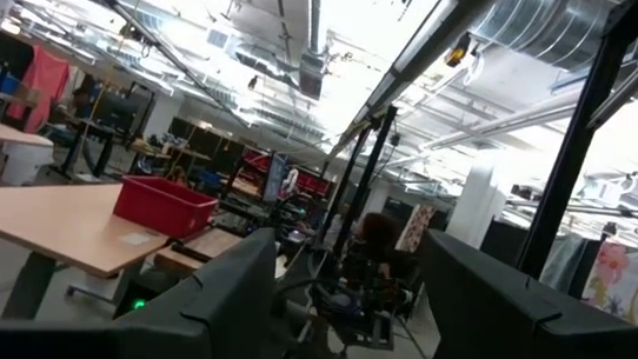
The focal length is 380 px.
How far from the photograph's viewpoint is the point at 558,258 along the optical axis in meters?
2.97

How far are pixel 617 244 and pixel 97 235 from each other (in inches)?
116.01

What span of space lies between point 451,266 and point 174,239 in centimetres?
208.0

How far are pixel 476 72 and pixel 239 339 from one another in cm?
410.4

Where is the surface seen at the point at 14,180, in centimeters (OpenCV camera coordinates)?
(-327.1, 1.4, 404.1)

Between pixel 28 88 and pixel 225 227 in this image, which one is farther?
pixel 28 88

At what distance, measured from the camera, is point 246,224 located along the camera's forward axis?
312.4 cm

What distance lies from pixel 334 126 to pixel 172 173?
2381mm

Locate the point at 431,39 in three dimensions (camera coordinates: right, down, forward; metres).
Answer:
(0.661, -0.824, 2.242)

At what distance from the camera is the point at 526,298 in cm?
6.7

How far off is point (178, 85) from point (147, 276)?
4.05 m

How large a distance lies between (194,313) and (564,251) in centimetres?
350.4

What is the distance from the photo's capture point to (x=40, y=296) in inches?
61.61

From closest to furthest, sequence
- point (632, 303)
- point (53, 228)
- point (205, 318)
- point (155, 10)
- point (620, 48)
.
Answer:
point (205, 318), point (620, 48), point (53, 228), point (632, 303), point (155, 10)

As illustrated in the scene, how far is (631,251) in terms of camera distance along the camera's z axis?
227.7cm

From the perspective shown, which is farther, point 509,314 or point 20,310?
point 20,310

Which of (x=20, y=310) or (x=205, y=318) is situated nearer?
(x=205, y=318)

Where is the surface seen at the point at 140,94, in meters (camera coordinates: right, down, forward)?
(-2.555, -1.212, 5.432)

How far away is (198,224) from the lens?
2.23 metres

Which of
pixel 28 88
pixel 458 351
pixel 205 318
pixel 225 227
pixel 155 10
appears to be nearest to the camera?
pixel 205 318

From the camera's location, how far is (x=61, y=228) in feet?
5.01

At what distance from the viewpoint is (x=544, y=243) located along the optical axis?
70.7 cm

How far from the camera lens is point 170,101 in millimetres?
5685
